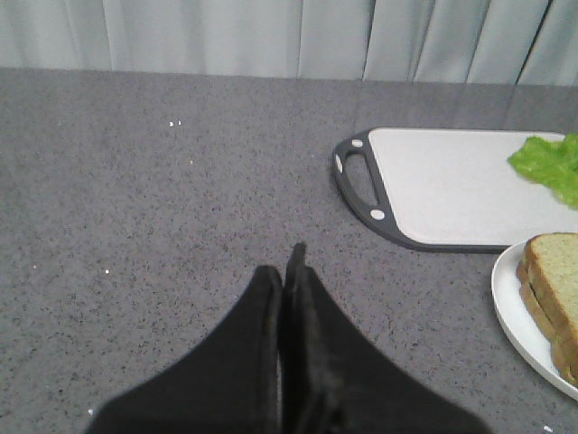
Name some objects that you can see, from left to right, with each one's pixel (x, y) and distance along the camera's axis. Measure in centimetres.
- white cutting board: [451, 187]; 52.2 cm
- white plate: [517, 323]; 37.2 cm
- bread slice: [547, 270]; 37.4 cm
- green lettuce: [554, 165]; 54.0 cm

